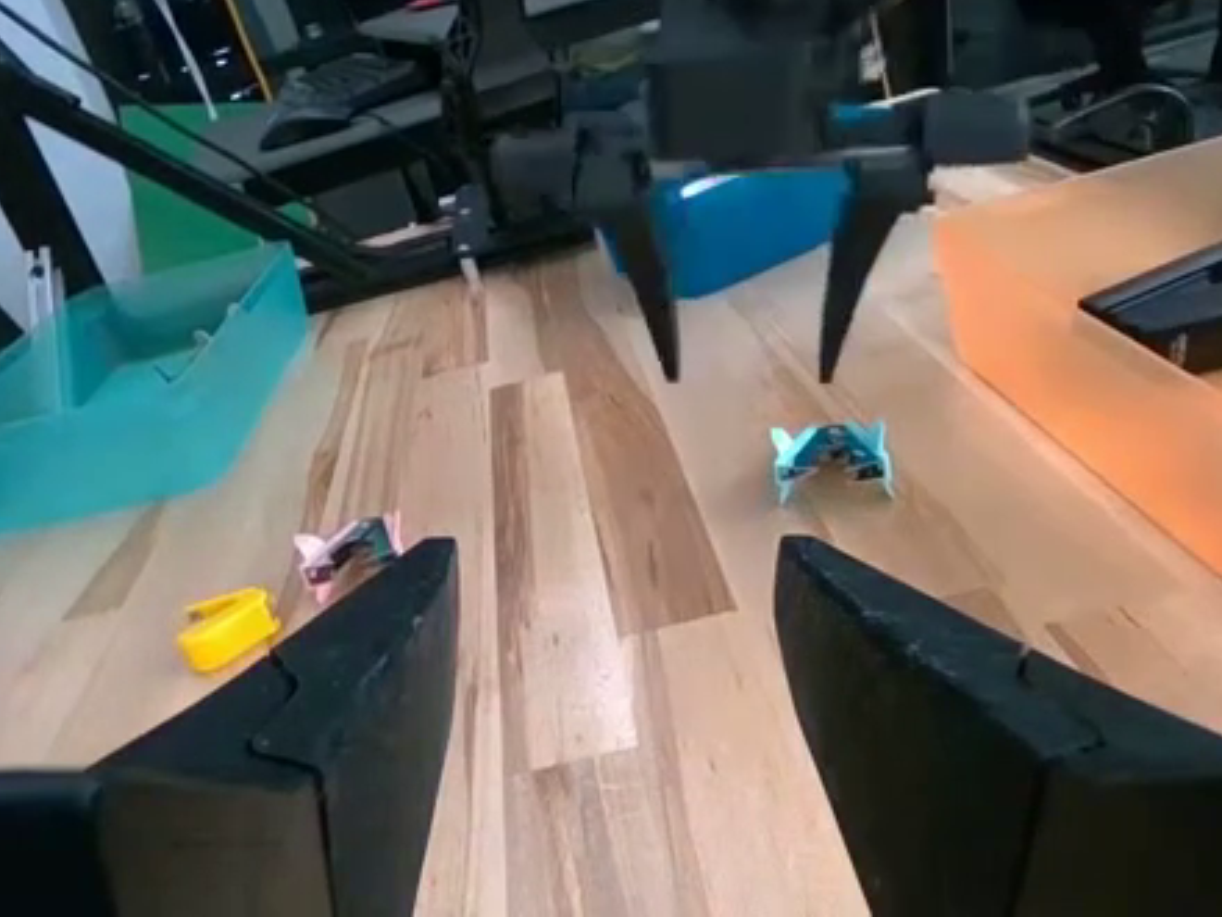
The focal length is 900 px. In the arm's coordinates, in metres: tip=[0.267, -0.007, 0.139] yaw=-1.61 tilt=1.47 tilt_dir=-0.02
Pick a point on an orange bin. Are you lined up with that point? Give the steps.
Orange bin: pixel (1084, 404)
Where the gripper would land if lowered straight down: below the picture
Offset right in the picture ≈ 0.163 m
Offset up in the picture ≈ 0.206 m
Picture right, in the arm's axes = (cos(yaw), sin(yaw)) = (cos(-1.61), sin(-1.61)) = (-0.039, -0.999)
Picture up, in the arm's axes = (-sin(yaw), cos(yaw)) = (0.999, -0.039)
Move = offset right * picture right + offset up * picture up = 0.163 * (-0.039, -0.999) + 0.206 * (0.999, -0.039) = (0.199, -0.171) m
New position = tip + move = (0.267, -0.007) + (0.199, -0.171) = (0.466, -0.178) m
Length of the move = sqrt(0.199^2 + (-0.171)^2) = 0.262 m
Lined up (within 0.02 m)? 0.262 >= 0.02, so no
